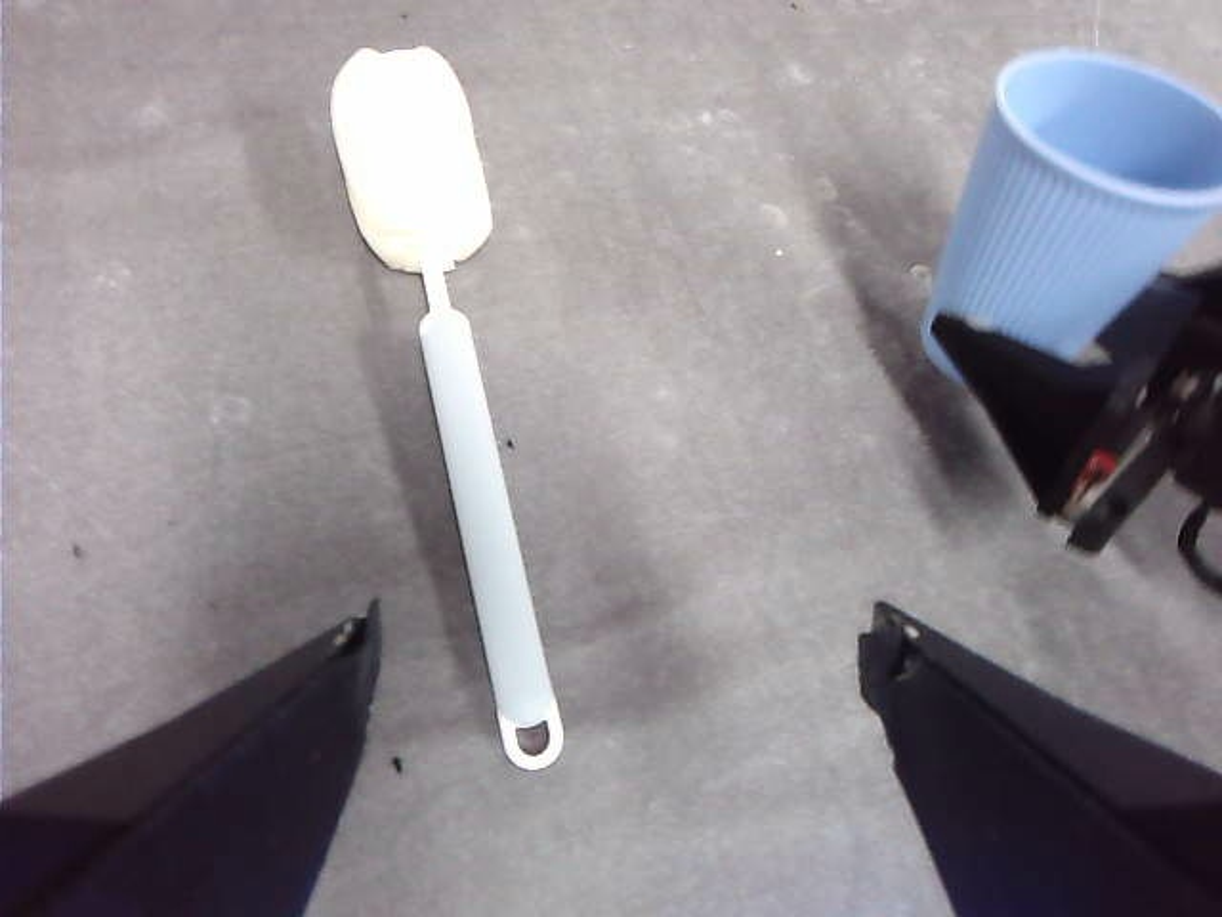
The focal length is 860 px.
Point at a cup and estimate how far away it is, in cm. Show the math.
Location: (1020, 277)
Edges: (1043, 350), (1134, 62)
Apparent size = sqrt((1134 - 1043)**2 + (350 - 62)**2) = 302 px
Real size ~ 10.3 cm
Distance = focal length * real size / apparent size = 860 * 10.3 / 302 = 29.3 cm
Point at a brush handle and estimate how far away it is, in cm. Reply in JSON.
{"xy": [524, 696], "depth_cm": 28.1}
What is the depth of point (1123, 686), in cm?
34.4
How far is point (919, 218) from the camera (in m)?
0.449
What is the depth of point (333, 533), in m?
0.302
